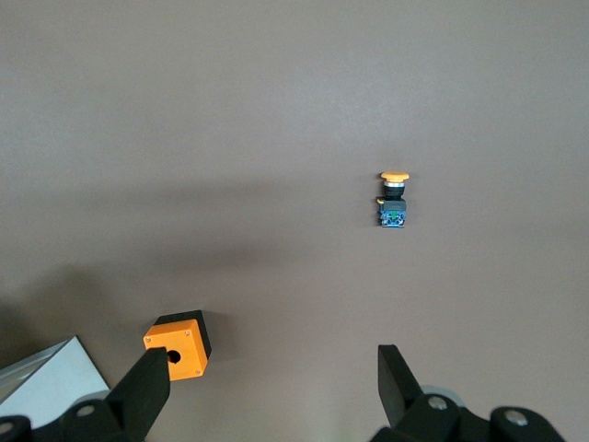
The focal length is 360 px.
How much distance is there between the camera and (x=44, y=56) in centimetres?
48.1

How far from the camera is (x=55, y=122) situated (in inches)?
19.71

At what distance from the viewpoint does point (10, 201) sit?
20.67 inches

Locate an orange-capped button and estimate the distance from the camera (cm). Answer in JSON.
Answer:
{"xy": [394, 198], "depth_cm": 50.4}

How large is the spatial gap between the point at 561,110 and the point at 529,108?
0.05 meters

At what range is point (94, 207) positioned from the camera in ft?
1.74

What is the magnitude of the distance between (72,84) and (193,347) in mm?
407

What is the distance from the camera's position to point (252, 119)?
1.646ft

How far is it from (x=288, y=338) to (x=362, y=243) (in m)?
0.20

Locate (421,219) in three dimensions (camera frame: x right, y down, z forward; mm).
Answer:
(187, -4, 535)

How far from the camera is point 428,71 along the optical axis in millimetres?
487

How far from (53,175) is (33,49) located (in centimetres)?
17.0

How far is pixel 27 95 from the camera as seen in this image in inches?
19.37

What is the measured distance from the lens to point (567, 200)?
0.53 m

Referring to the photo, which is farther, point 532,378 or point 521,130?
point 532,378

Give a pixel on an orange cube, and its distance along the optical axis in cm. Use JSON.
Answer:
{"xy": [179, 343], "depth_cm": 51.1}

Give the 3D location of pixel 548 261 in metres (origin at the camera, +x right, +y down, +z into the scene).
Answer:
(0.393, 0.060, 0.551)

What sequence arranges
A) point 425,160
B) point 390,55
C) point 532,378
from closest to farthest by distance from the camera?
point 390,55
point 425,160
point 532,378

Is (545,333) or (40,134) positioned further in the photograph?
(545,333)
